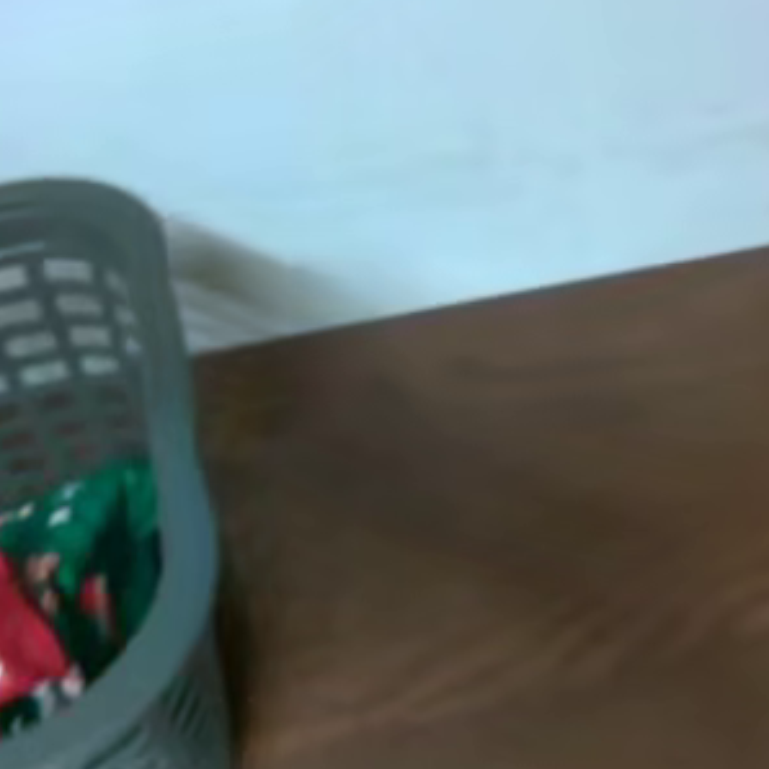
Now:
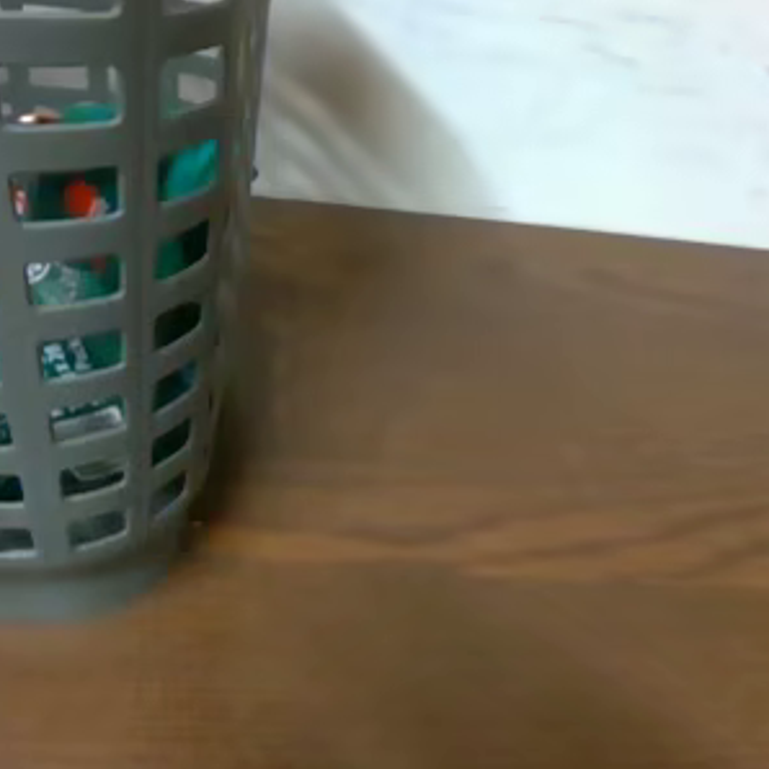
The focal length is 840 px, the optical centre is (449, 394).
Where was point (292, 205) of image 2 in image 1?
[200, 361]
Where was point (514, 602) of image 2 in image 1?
[445, 735]
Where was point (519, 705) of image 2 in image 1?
out of view
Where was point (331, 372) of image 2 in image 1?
[284, 558]
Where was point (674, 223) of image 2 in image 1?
[518, 282]
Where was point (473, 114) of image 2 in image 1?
[330, 259]
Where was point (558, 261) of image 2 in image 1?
[430, 359]
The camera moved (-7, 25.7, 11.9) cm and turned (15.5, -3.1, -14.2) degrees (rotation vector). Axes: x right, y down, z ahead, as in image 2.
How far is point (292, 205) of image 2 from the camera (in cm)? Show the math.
Same point in image 1: (200, 361)
Lens distortion: small
Corrected for the turn = (200, 361) rotated by (-15.5, 3.1, 14.2) degrees = (232, 533)
Shift in y = 533 − 205 = 328 px
Pixels from centre = 533 − 394 = 139 px
Depth = (focal length × move down − pixels from centre × move ahead) / shift = (840 × 25.7 − 139 × 11.9) / 328 = (21588 − 1654.1) / 328 = 19933.9 / 328 = 60.8 cm
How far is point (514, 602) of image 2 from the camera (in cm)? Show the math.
Same point in image 1: (445, 735)
Lens distortion: small
Corrected for the turn = (445, 735) rotated by (-15.5, 3.1, 14.2) degrees = (365, 1029)
Shift in y = 1029 − 602 = 427 px
Pixels from centre = 1029 − 394 = 635 px
Depth = (focal length × move down − pixels from centre × move ahead) / shift = (840 × 25.7 − 635 × 11.9) / 427 = (21588 − 7556.5) / 427 = 14031.5 / 427 = 32.9 cm
